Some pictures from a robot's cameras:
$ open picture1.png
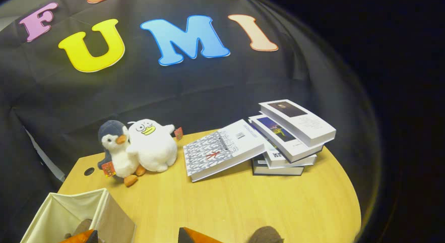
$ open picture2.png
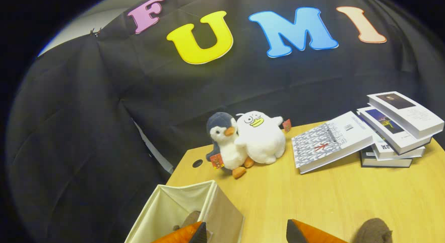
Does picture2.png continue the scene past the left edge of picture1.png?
yes
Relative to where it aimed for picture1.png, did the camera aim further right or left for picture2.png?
left
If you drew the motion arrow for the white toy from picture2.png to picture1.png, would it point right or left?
left
